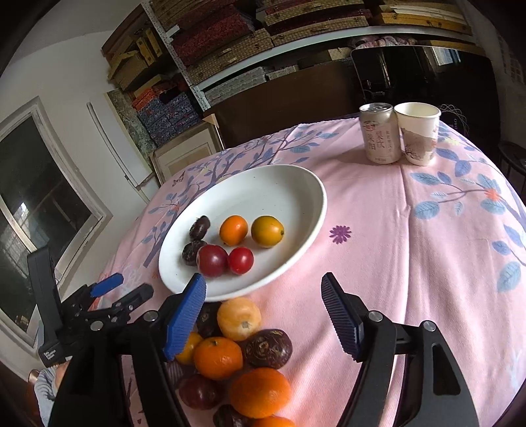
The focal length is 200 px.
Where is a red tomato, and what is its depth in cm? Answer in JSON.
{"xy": [242, 257], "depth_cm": 21.3}
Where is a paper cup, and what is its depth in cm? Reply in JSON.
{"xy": [417, 117], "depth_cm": 17.7}
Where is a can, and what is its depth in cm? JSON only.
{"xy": [378, 122], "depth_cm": 22.7}
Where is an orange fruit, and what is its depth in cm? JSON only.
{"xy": [218, 356], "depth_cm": 13.5}
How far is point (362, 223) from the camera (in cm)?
21.5
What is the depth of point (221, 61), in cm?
84.2
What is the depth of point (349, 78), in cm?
76.1
